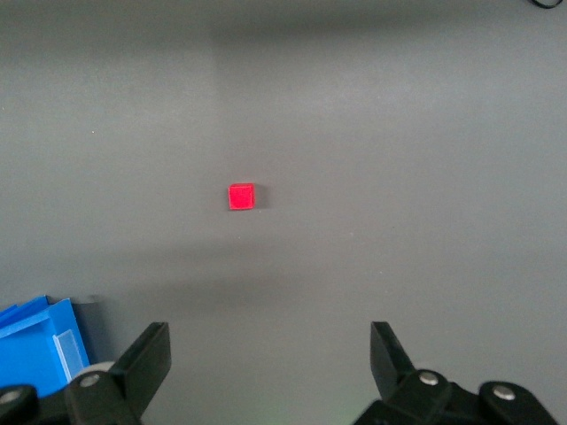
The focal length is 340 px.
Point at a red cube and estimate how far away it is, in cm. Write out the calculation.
Position in the image: (241, 192)
Edges: (241, 183), (241, 209)
Size in pixels = 209 - 183 = 26 px
Physical size ≈ 4.2 cm
Distance = focal length × physical size / size in pixels = 340 × 4.2 / 26 = 54.9 cm
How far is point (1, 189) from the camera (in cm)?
58.2
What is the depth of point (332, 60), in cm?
52.8
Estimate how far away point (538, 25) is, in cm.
50.8
